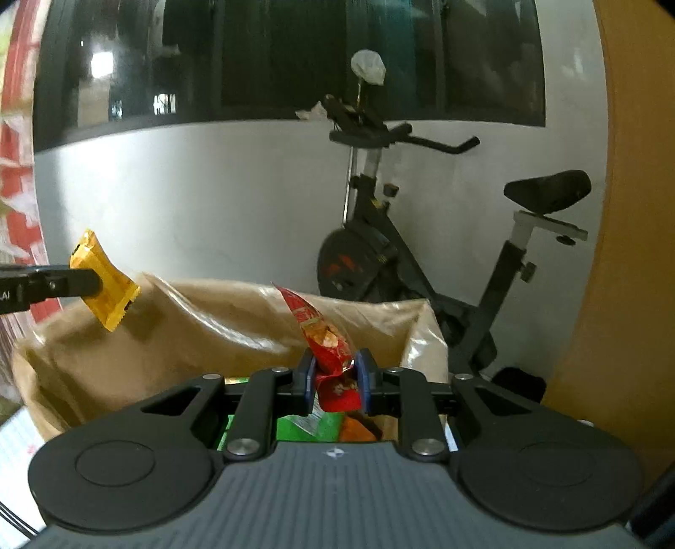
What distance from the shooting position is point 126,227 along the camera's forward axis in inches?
36.76

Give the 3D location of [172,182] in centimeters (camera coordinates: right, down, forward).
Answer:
(-59.8, -35.7, 100.4)

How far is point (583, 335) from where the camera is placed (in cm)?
35.1

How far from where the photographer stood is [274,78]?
3.978 feet

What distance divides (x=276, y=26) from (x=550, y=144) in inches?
50.81

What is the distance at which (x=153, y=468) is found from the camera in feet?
0.144

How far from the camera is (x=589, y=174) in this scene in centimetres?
65.9

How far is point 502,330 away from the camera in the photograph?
40.30 inches

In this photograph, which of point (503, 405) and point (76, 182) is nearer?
point (503, 405)

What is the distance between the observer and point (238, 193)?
3.872 feet

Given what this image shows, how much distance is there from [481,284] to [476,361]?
11.86 inches

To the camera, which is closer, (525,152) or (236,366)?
(236,366)

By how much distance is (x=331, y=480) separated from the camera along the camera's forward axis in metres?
0.048

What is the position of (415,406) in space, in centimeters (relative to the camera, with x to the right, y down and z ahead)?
(2.1, 3.2, 7.4)

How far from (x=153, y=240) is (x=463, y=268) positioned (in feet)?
3.839

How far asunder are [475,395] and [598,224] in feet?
3.109

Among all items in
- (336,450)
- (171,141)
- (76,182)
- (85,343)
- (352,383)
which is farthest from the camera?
(171,141)

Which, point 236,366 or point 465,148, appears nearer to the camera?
point 236,366

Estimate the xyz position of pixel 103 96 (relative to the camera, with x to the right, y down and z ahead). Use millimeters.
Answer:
(-893, -706, 807)

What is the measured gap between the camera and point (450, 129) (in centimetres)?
101.2

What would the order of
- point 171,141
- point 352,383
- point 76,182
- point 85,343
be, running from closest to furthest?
point 352,383, point 85,343, point 76,182, point 171,141

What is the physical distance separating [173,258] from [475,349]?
1105 mm

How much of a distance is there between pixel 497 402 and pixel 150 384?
31.0 centimetres
